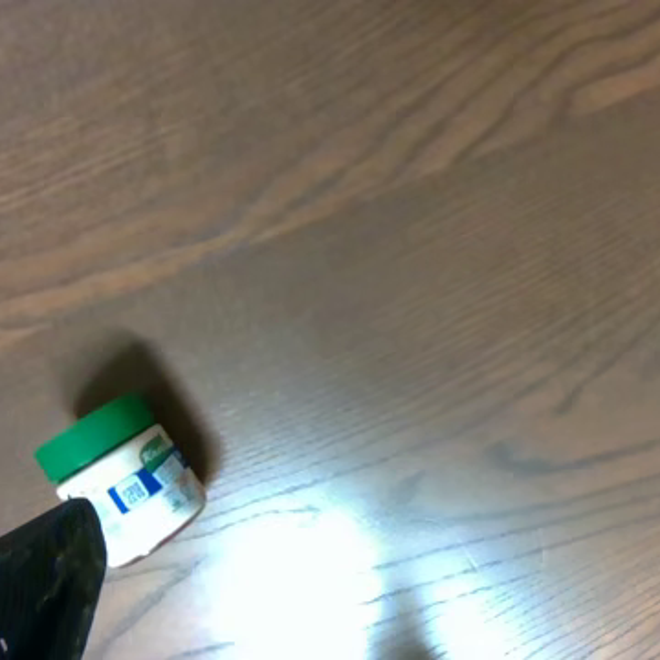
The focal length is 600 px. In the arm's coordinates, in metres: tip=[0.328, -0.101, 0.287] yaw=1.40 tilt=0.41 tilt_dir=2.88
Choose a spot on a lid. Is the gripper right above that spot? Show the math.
Lid: pixel (116, 422)
Going straight down, the gripper lands at: (375, 370)
Gap right in the image ≈ -0.150 m
Gap up in the image ≈ -0.026 m
Image right, in the arm's axes = (cos(yaw), sin(yaw)) = (cos(1.40), sin(1.40)) = (0.170, 0.985)
Image up, in the arm's axes = (-sin(yaw), cos(yaw)) = (-0.985, 0.170)
Move = gap right · image right + gap up · image up = -0.150 · (0.170, 0.985) + (-0.026) · (-0.985, 0.170) = (0.000, -0.152) m
Target = tip + move = (0.328, -0.101) + (0.000, -0.152) = (0.328, -0.253) m
Length of the move = √(0.000² + (-0.152)²) = 0.152 m
Lined up (within 0.02 m)? 0.152 ≥ 0.02, so no
